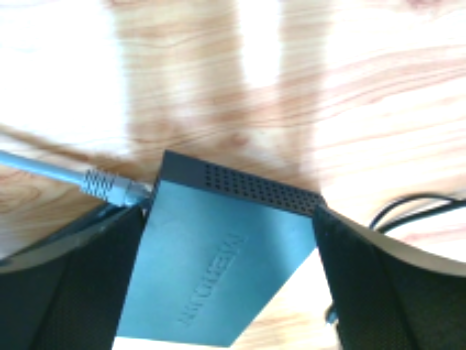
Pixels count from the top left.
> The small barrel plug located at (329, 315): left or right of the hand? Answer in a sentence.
It's right for the small barrel plug located at (329, 315).
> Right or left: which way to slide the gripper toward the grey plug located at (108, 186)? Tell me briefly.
My answer: left.
